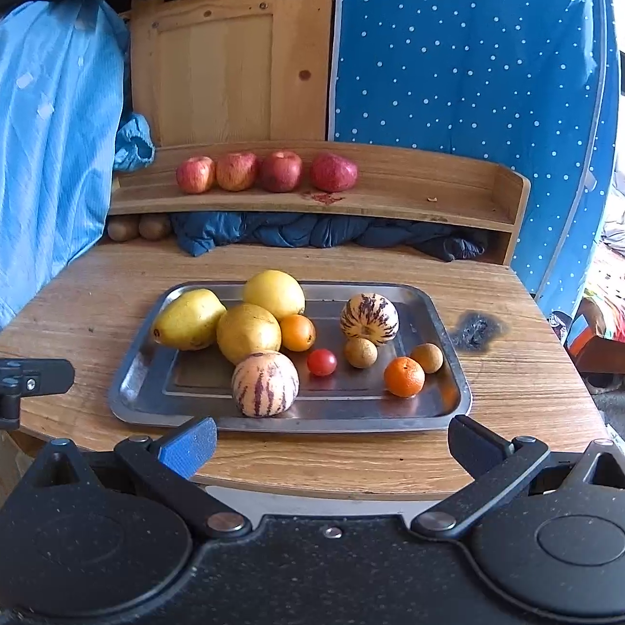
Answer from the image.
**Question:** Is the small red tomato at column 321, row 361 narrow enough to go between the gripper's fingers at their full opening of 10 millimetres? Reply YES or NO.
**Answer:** NO

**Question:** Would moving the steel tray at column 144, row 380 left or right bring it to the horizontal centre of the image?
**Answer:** right

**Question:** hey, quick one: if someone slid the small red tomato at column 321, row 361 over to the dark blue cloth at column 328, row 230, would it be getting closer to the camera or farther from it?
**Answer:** farther

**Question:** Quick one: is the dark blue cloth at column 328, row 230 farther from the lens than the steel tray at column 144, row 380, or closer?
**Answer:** farther

